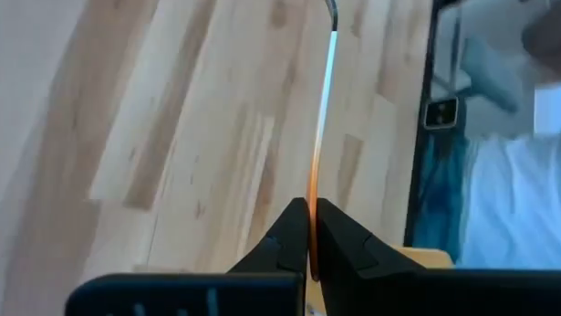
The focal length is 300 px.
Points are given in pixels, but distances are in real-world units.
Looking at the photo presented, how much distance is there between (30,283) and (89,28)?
17.7cm

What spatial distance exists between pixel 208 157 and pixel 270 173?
0.203 feet

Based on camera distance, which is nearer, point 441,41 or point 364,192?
point 364,192

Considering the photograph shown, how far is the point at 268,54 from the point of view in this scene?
0.967 feet

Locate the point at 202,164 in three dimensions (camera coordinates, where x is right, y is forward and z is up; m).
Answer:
(-0.065, 0.250, -0.006)

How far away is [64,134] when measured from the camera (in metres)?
0.202

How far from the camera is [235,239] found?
25.9cm

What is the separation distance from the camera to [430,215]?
0.393 meters

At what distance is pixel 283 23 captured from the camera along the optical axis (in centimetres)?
30.8

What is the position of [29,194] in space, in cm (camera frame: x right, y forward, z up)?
(-16.2, 18.9, -2.4)

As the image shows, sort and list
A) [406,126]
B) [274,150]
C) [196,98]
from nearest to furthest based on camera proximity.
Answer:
[196,98]
[274,150]
[406,126]

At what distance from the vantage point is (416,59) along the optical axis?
425 mm

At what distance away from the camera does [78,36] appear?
21.2cm

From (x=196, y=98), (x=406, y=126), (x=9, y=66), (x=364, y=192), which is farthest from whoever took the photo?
(x=406, y=126)

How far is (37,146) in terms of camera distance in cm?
19.4

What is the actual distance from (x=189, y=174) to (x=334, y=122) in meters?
0.170

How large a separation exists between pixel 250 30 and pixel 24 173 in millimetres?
214

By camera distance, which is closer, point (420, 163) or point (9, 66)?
point (9, 66)

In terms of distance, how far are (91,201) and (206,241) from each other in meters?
0.090

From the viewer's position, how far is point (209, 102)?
25.8 cm

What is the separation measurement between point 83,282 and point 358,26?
379 millimetres

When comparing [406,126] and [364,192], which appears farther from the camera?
[406,126]

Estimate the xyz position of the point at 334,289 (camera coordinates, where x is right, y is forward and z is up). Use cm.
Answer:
(1.3, 7.3, -3.3)
